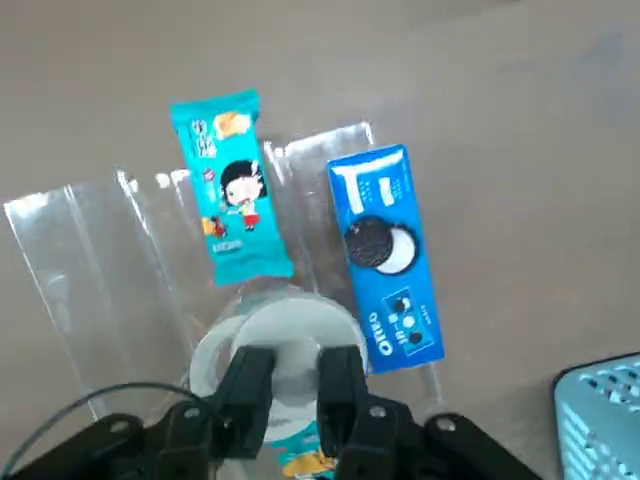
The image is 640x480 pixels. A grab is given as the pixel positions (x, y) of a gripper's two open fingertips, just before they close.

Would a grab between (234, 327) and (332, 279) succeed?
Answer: No

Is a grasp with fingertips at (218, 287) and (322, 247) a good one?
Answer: No

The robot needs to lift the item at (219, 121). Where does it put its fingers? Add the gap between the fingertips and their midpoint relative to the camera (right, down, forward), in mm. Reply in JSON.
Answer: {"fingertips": [[192, 202], [287, 184]], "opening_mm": 69, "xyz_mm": [-59, -36, 274]}

